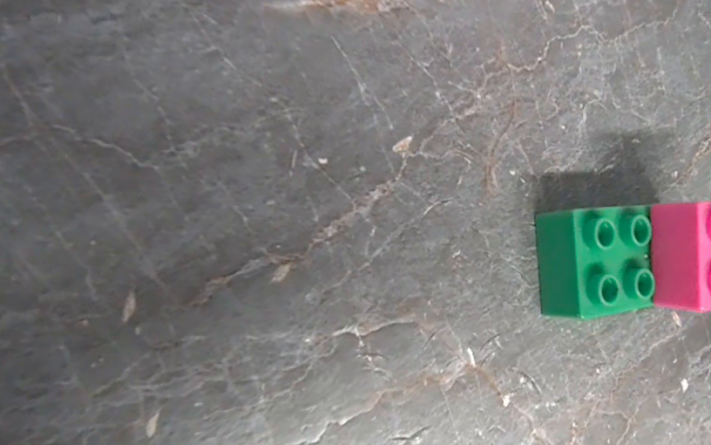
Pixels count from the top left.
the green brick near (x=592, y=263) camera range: 168 millimetres
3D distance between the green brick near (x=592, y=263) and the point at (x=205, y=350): 109 millimetres
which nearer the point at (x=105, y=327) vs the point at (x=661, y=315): the point at (x=105, y=327)
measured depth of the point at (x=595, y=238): 163 millimetres
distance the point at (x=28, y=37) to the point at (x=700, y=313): 226 millimetres
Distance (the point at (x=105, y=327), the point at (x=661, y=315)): 180 millimetres
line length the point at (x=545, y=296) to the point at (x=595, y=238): 27 millimetres
